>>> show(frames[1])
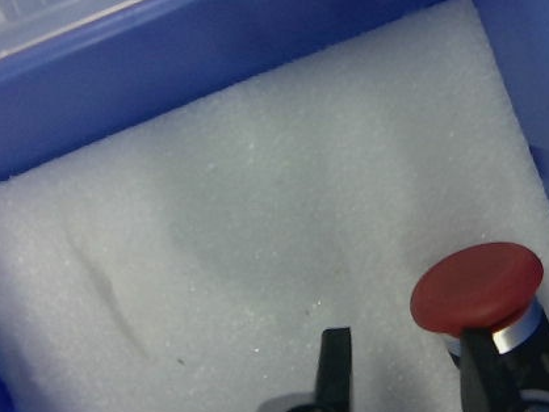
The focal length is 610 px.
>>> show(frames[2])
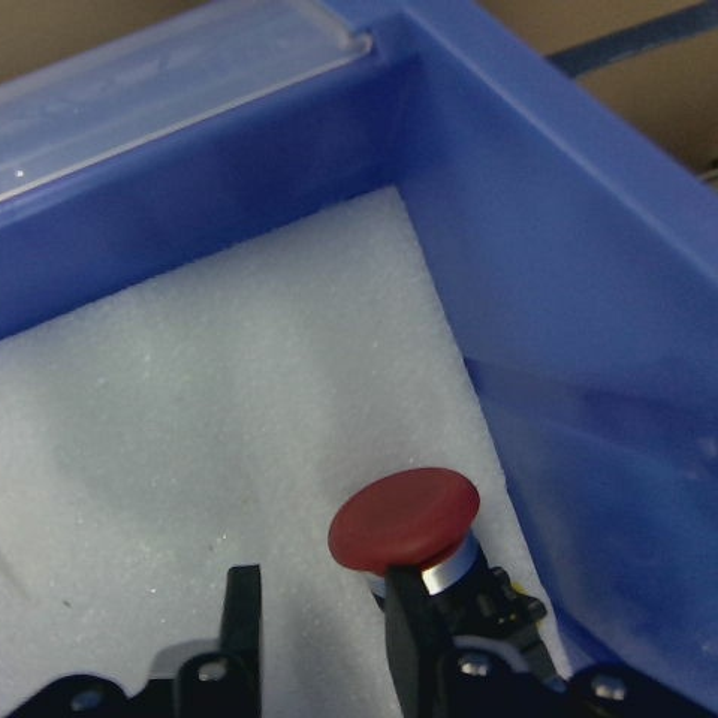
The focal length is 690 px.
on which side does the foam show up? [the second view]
Left

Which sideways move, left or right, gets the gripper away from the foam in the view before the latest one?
Right

